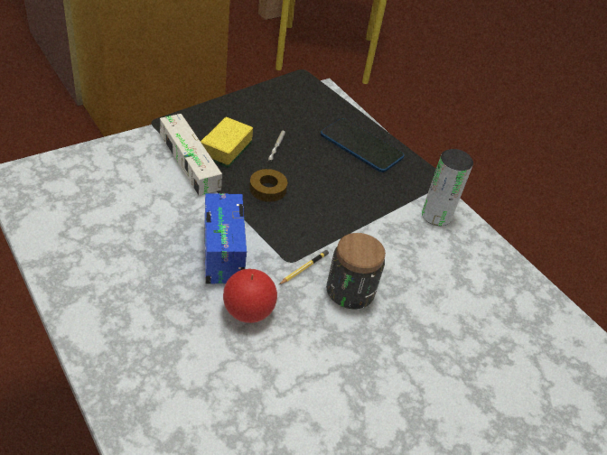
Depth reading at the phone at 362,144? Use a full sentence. The phone at 362,144 is at a depth of 130.0 cm.
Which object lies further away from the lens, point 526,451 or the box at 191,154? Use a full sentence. Of point 526,451 and the box at 191,154, the one farther from the camera is the box at 191,154.
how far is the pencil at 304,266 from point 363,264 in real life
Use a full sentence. From point 363,264 to the pencil at 304,266 it is 13.3 cm.
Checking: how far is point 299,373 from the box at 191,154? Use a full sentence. The box at 191,154 lies at a distance from point 299,373 of about 44.9 cm.
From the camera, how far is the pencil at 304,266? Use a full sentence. The pencil at 304,266 sits 106.2 cm from the camera.
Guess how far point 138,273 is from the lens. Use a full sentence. In this image, the depth of point 138,273 is roughly 102.0 cm.
